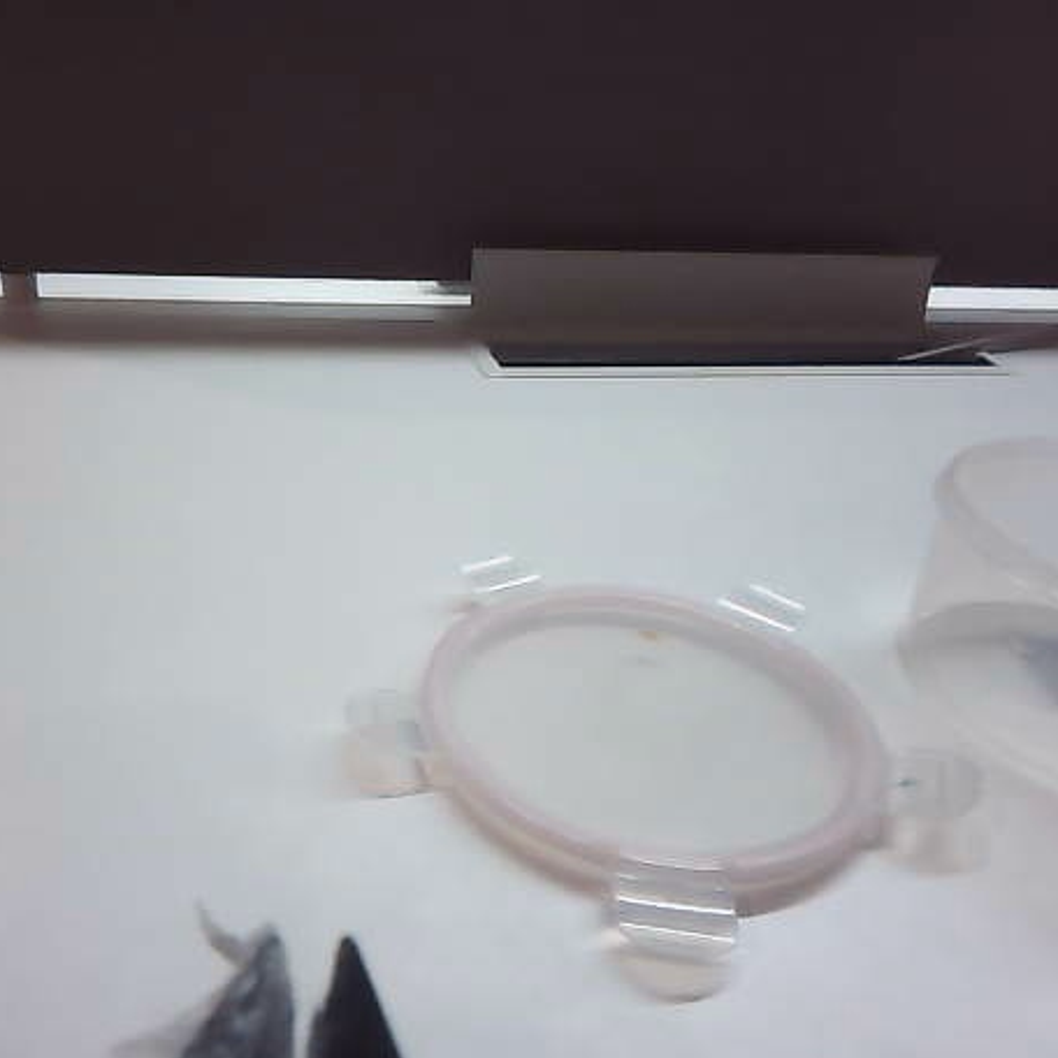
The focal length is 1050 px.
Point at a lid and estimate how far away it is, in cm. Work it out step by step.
Position in the image: (632, 732)
Edges: (421, 709), (886, 771)
Size in the image = √((886 − 421)² + (771 − 709)²) = 469 px
Real size ≈ 15.9 cm
Distance = focal length × real size ÷ size in the image = 1050 × 15.9 ÷ 469 = 35.6 cm
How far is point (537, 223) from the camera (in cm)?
76.9
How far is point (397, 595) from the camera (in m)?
0.44
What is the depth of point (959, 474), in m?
0.41
